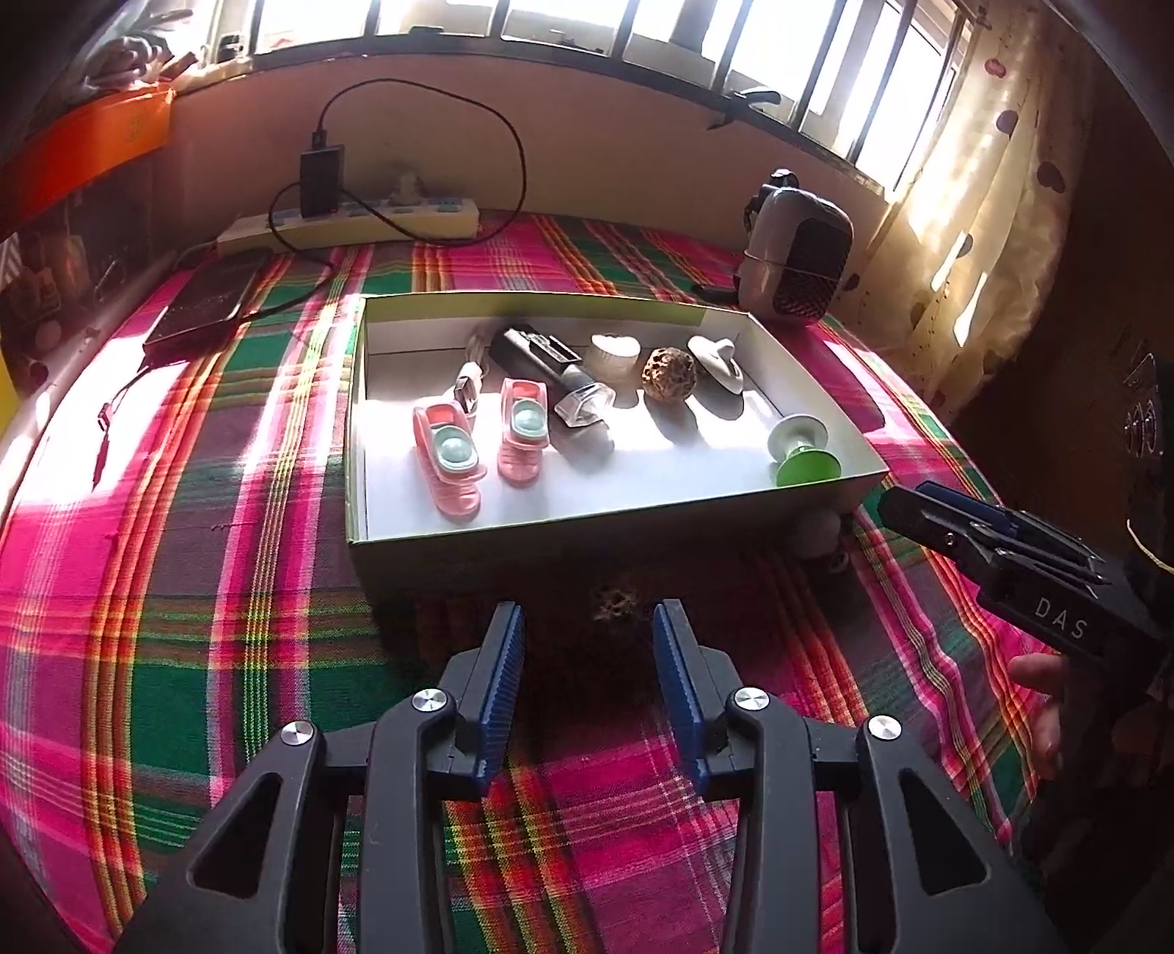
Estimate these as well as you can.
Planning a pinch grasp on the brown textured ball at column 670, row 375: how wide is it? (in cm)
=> 2.8 centimetres.
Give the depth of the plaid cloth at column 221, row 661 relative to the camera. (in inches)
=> 4.1 inches.
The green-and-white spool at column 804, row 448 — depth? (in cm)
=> 20.4 centimetres.
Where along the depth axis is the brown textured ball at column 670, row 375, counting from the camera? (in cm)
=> 22.0 centimetres.
